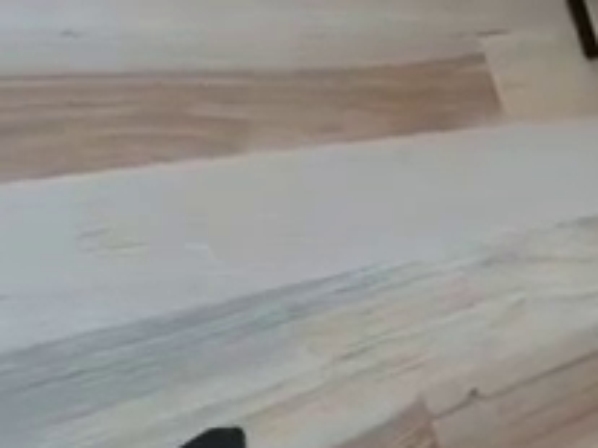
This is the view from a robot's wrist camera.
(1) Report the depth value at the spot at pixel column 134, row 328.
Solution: 26.6 cm
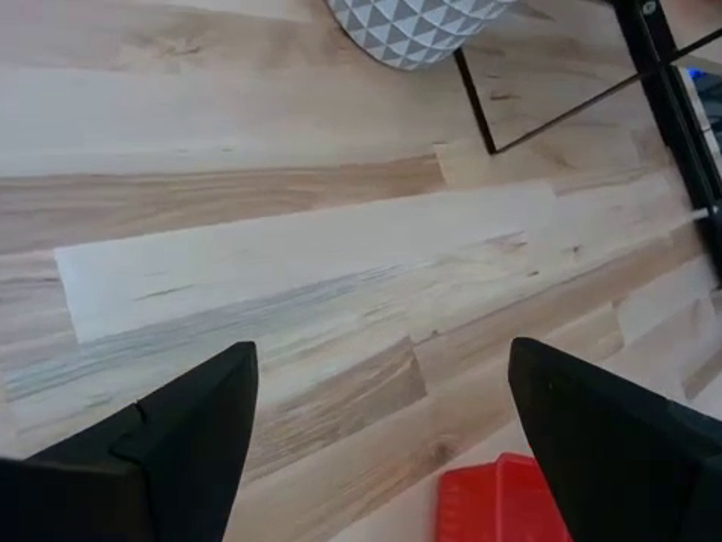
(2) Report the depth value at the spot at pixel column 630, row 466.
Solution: 6.9 cm
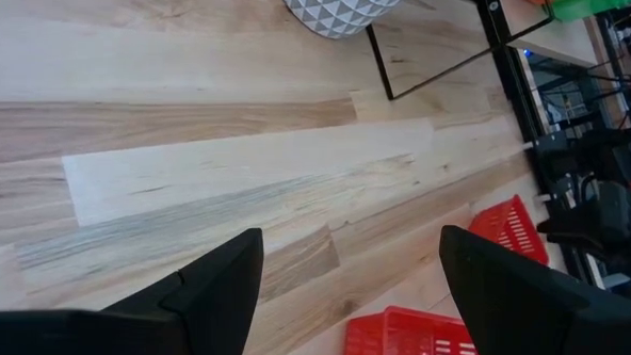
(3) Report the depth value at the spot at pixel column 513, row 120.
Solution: 68.0 cm
